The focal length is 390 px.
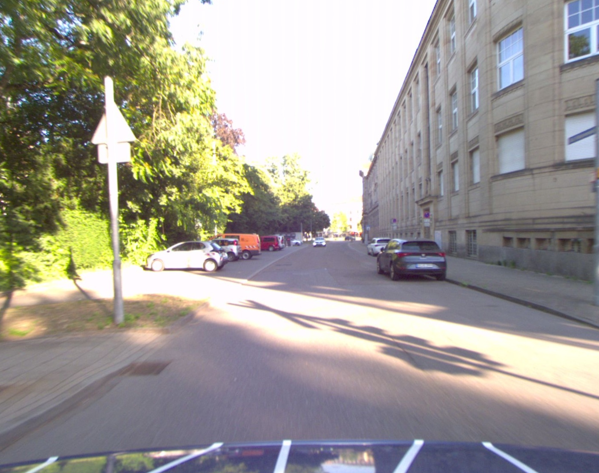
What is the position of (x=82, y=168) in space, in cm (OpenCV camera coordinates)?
(-856, -265, 1508)

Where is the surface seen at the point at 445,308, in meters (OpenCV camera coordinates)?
(3.39, 1.70, 9.19)

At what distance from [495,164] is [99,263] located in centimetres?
1806

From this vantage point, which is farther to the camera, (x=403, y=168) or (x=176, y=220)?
(x=403, y=168)

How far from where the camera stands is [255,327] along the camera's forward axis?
7.40 meters

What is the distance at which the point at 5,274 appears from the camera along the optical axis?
11190 mm

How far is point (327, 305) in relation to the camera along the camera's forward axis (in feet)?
32.2

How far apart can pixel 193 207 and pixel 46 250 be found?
8770 mm

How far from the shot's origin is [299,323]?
7.91 metres

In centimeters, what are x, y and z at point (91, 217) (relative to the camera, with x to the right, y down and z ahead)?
(-861, -76, 1580)

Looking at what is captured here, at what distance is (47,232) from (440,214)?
2318 cm

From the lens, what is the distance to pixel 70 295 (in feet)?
38.1

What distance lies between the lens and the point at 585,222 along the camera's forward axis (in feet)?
46.8

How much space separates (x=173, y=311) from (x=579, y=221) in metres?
14.3

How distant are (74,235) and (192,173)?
19.5ft

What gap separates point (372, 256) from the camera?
30482 mm

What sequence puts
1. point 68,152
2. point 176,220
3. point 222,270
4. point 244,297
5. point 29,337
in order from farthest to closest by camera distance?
point 176,220 > point 222,270 > point 68,152 > point 244,297 > point 29,337

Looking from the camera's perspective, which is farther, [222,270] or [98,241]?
[222,270]

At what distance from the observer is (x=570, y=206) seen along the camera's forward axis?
14.6 meters

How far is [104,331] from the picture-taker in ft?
22.0

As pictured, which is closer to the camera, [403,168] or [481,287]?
[481,287]

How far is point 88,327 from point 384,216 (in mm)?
56440

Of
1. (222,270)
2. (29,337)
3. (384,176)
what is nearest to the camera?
(29,337)
